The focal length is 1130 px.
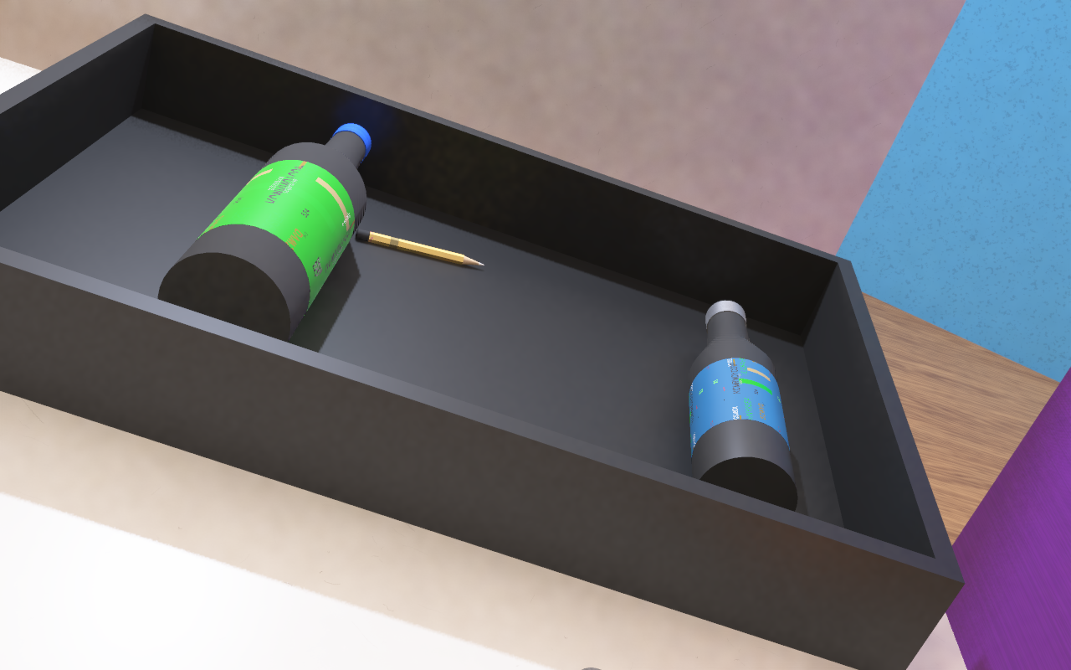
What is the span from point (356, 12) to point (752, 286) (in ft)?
1.394

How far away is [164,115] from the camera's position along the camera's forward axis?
3.006 ft

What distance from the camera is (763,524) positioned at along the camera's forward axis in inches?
22.68

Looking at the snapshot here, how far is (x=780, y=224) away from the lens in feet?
3.558

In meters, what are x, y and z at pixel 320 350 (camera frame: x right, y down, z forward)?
(-0.133, 0.010, 0.704)

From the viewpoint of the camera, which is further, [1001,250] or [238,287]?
[1001,250]

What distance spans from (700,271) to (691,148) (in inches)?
6.65

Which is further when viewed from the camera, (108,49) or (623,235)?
(623,235)

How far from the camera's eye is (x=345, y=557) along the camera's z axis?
0.562m

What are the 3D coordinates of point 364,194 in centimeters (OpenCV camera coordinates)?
(-11.9, -9.7, 78.7)

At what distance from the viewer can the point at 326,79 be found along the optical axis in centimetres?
89.8

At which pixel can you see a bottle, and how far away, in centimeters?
(276, 238), 65.0 centimeters

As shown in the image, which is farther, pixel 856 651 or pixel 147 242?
pixel 147 242

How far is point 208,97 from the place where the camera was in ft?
2.971

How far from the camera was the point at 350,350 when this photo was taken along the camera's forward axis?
2.344 ft

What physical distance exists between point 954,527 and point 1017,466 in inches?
40.87

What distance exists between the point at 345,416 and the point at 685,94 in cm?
57.5

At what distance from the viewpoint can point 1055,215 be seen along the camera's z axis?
2.627m
